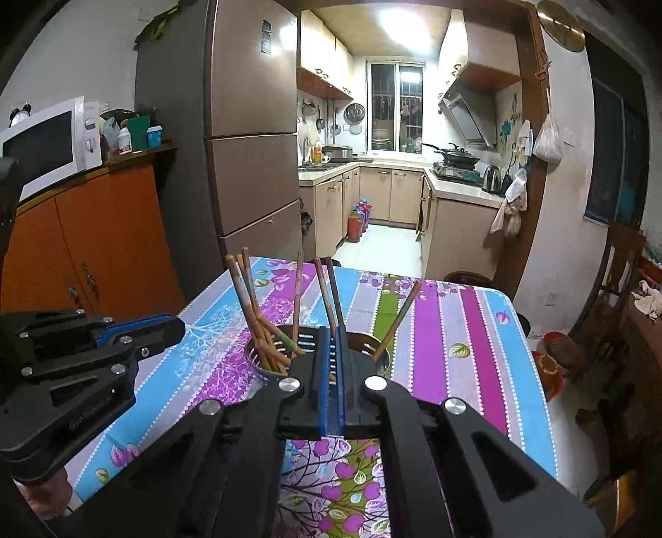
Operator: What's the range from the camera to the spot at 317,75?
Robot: 65.5 inches
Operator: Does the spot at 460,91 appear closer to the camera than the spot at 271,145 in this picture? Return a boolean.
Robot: False
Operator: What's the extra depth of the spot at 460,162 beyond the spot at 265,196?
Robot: 30.1 inches
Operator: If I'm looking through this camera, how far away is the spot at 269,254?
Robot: 44.7 inches
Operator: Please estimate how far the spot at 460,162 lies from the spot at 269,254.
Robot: 67.6 inches
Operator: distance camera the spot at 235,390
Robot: 14.0 inches
